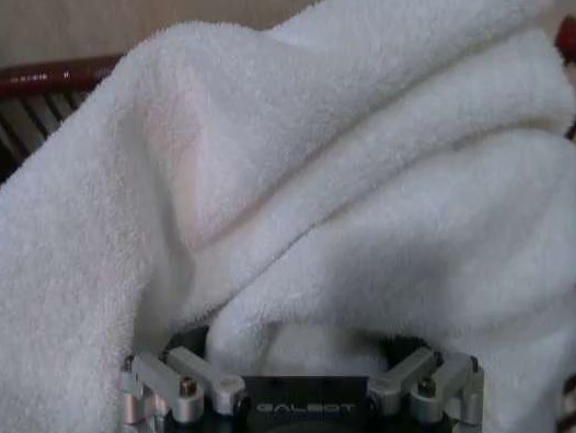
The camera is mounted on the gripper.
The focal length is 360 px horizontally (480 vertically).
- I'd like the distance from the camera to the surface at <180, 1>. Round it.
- Somewhere near 9 inches.
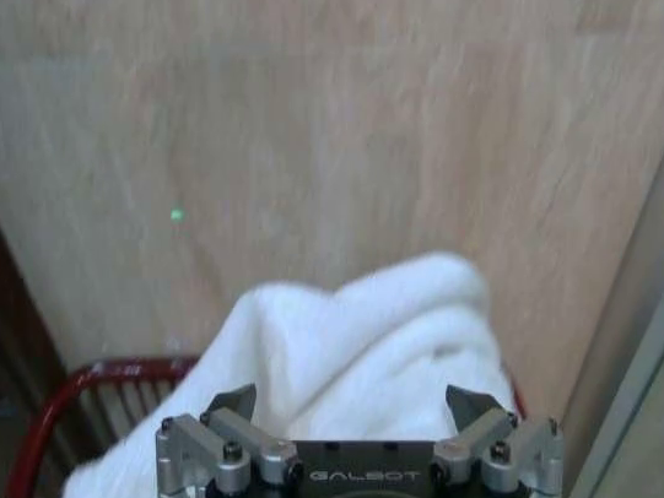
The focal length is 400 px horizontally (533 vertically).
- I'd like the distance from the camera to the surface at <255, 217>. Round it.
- Somewhere near 12 inches.
